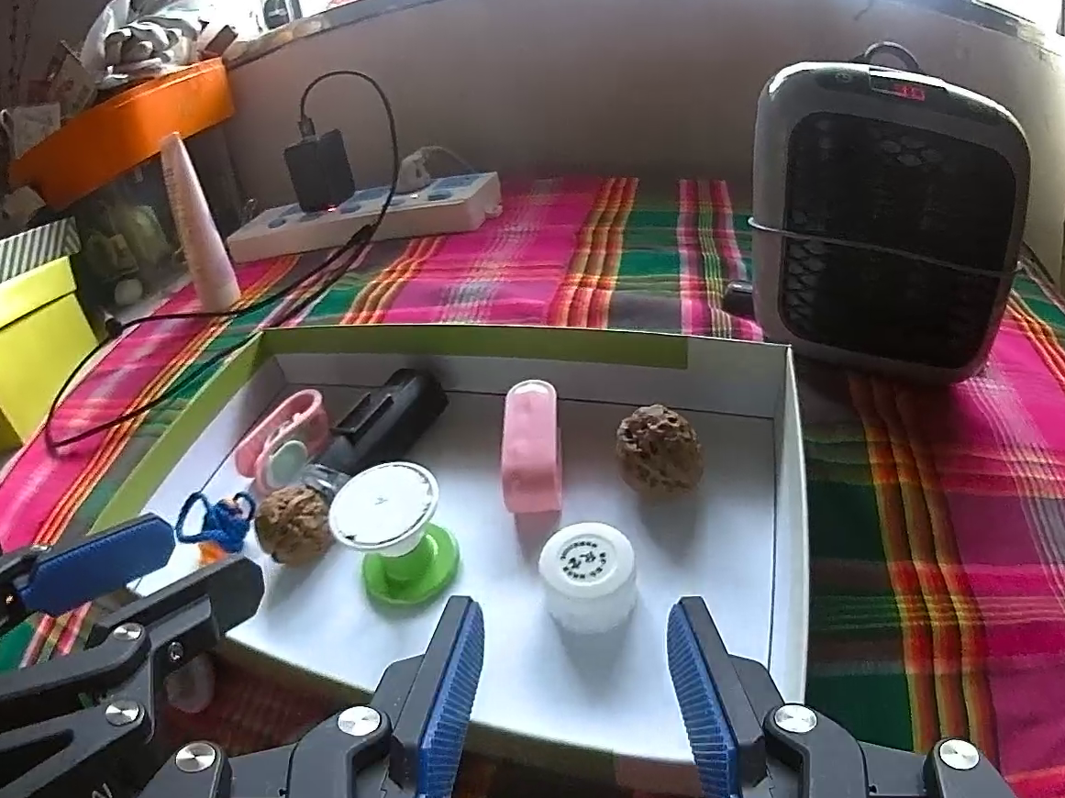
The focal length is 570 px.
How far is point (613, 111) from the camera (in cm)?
45.4
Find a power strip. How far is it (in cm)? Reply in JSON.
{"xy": [449, 205], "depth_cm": 37.3}
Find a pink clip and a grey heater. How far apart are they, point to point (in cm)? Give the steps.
Pink clip: pixel (530, 412), depth ≈ 19.0 cm
Grey heater: pixel (887, 180), depth ≈ 16.4 cm
Difference across the image ≈ 15.7 cm
Depth difference = 19.0 - 16.4 = 2.6 cm
Straight-line distance = √(difference across the image² + depth difference²) = √(15.7² + 2.6²) = 15.9 cm
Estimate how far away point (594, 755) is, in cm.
10.5
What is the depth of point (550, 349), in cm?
21.3
